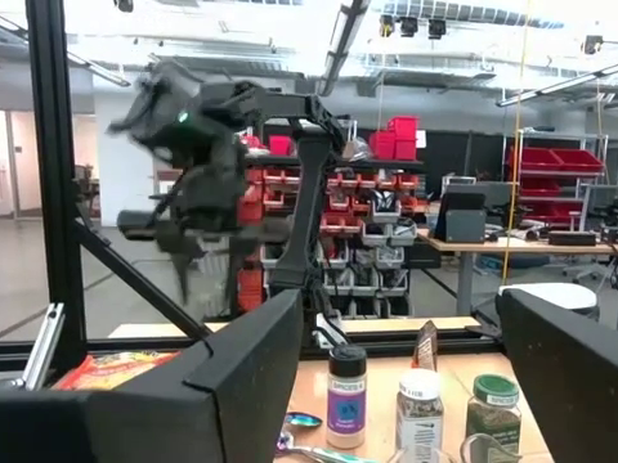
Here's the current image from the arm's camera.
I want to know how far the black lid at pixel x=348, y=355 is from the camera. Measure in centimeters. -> 47.9 centimeters
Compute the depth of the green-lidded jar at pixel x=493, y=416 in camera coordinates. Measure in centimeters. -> 41.4 centimeters
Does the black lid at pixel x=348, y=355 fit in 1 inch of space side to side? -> No
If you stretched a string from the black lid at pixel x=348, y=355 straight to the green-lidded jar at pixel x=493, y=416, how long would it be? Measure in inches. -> 6.5 inches
